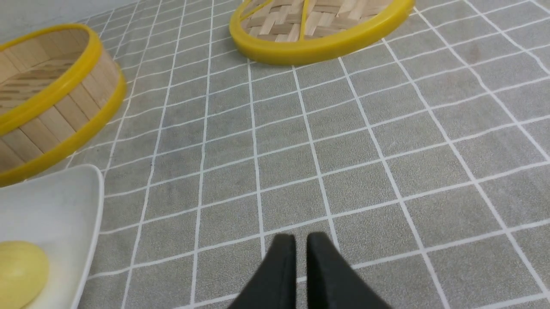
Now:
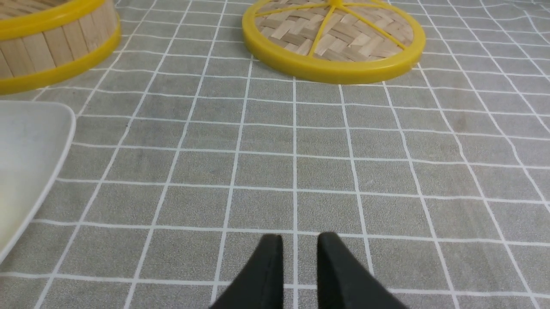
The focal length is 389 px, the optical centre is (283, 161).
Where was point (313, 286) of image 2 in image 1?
[360, 265]
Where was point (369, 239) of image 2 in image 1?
[406, 202]
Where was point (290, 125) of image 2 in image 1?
[300, 114]
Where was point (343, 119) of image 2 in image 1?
[350, 90]
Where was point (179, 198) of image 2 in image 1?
[213, 217]
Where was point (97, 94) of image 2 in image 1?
[118, 145]
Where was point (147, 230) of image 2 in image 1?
[191, 255]
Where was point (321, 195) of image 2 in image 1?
[346, 173]
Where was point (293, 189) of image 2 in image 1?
[317, 175]
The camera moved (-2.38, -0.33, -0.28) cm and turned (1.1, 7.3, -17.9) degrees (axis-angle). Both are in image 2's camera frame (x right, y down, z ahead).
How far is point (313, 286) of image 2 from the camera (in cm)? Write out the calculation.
Match in image 1: (360, 265)
Lens distortion: small
Without the rotation = (360, 265) rotated by (-1.1, -7.3, 17.9) degrees = (274, 283)
Shift in x = 274 - 313 = -39 px
Pixels from centre = 274 - 283 = -9 px
Depth = (focal length * move right - pixels from centre * move ahead) / shift = (389 * (-2.38) - (-9) * (-0.28)) / (-39) = (-925.82 - 2.52) / (-39) = -928.34 / (-39) = 23.8 cm
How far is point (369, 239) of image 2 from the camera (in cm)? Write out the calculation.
Match in image 1: (406, 202)
Lens distortion: small
Without the rotation = (406, 202) rotated by (-1.1, -7.3, 17.9) degrees = (335, 236)
Shift in x = 335 - 369 = -34 px
Pixels from centre = 335 - 283 = 52 px
Depth = (focal length * move right - pixels from centre * move ahead) / shift = (389 * (-2.38) - 52 * (-0.28)) / (-34) = (-925.82 - (-14.56)) / (-34) = -911.26 / (-34) = 26.8 cm
